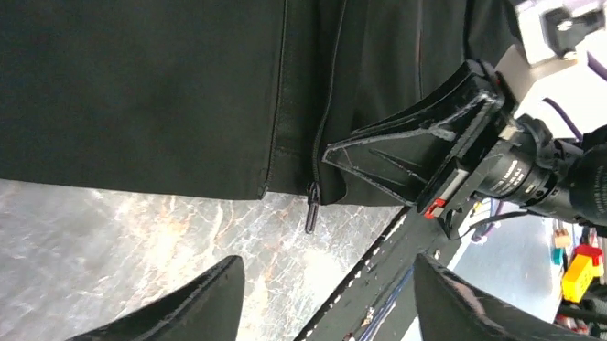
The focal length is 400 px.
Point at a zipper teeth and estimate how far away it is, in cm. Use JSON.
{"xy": [321, 127], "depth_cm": 31.6}
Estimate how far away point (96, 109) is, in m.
0.200
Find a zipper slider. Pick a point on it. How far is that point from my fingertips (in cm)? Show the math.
Where the fingertips would meet: pixel (327, 263), depth ≈ 14.9 cm
Zipper slider: pixel (313, 191), depth ≈ 31.6 cm
Forward = object depth - fingertip depth = 31.6 - 14.9 = 16.7 cm
Right of the fingertips ≈ -1.3 cm
Down from the fingertips ≈ -3.6 cm
Total distance = sqrt(forward^2 + right^2 + down^2) = sqrt(16.7^2 + (-1.3)^2 + (-3.6)^2) = 17.1 cm
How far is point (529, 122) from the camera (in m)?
0.270
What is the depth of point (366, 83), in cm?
35.4
